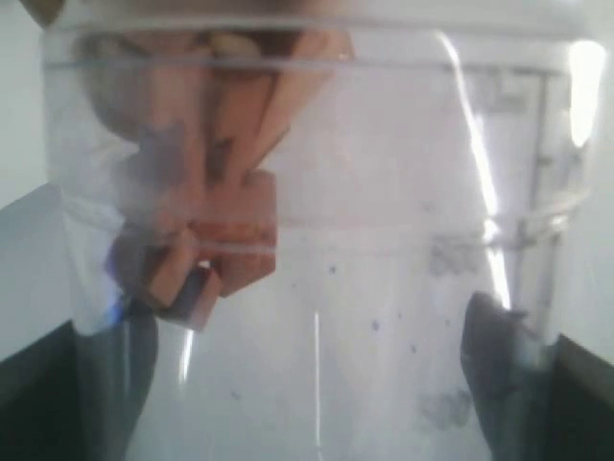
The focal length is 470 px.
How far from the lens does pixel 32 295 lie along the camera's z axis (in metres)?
0.472

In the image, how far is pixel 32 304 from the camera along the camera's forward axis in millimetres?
470

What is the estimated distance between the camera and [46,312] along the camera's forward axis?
47.1 centimetres
